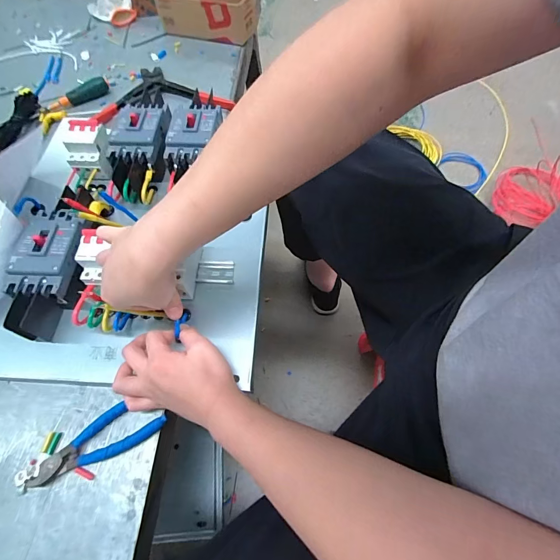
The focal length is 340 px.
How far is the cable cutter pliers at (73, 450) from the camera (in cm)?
40.5
